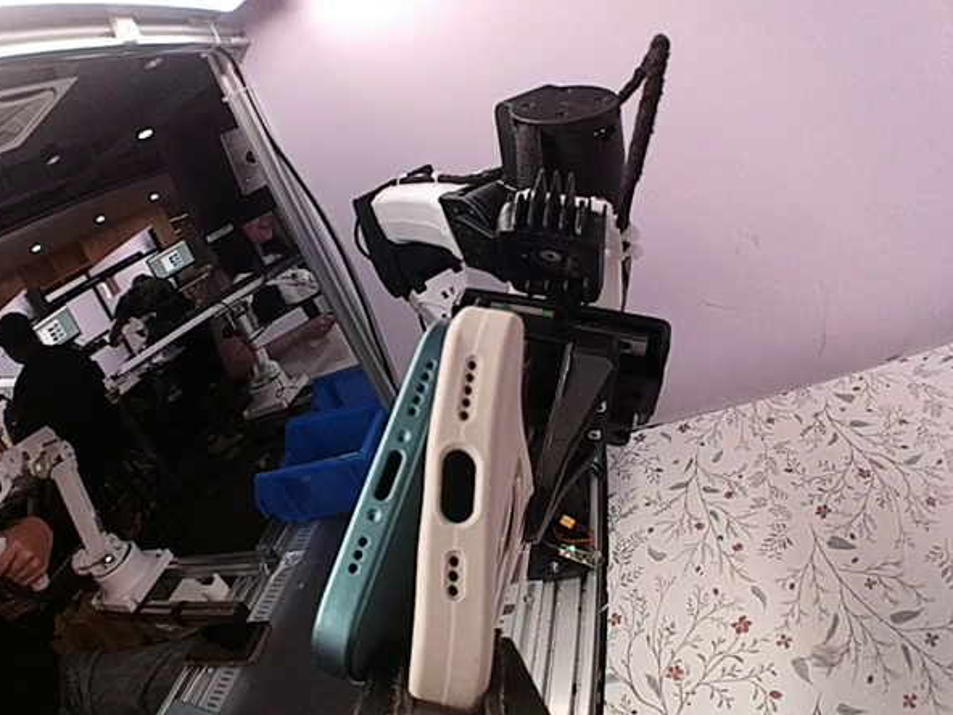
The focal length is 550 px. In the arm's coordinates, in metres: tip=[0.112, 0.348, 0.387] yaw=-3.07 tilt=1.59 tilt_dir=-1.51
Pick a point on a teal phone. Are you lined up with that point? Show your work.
Teal phone: pixel (366, 607)
Going straight down, the gripper lands at: (449, 660)
Offset right in the image ≈ -0.005 m
Offset up in the image ≈ -0.004 m
Image right, in the arm's axes = (cos(yaw), sin(yaw)) = (cos(-3.07), sin(-3.07)) = (-0.997, -0.072)
Image up, in the arm's axes = (-sin(yaw), cos(yaw)) = (0.072, -0.997)
Move = offset right × image right + offset up × image up = -0.005 × (-0.997, -0.072) + (-0.004) × (0.072, -0.997) = (0.005, 0.004) m
New position = tip + move = (0.112, 0.348) + (0.005, 0.004) = (0.117, 0.352) m
Distance to move = √(0.005² + 0.004²) = 0.006 m
Lined up (within 0.02 m)? 0.006 < 0.02, so yes
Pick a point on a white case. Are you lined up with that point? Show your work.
White case: pixel (466, 559)
Going straight down, the gripper lands at: (449, 660)
Offset right in the image ≈ 0.014 m
Offset up in the image ≈ -0.005 m (measured parallel to the ground, though from here the point appears above the landing spot)
Image right, in the arm's axes = (cos(yaw), sin(yaw)) = (cos(-3.07), sin(-3.07)) = (-0.997, -0.072)
Image up, in the arm's axes = (-sin(yaw), cos(yaw)) = (0.072, -0.997)
Move = offset right × image right + offset up × image up = 0.014 × (-0.997, -0.072) + (-0.005) × (0.072, -0.997) = (-0.014, 0.004) m
New position = tip + move = (0.112, 0.348) + (-0.014, 0.004) = (0.098, 0.352) m
Distance to move = √((-0.014)² + 0.004²) = 0.015 m
Lined up (within 0.02 m)? 0.015 < 0.02, so yes
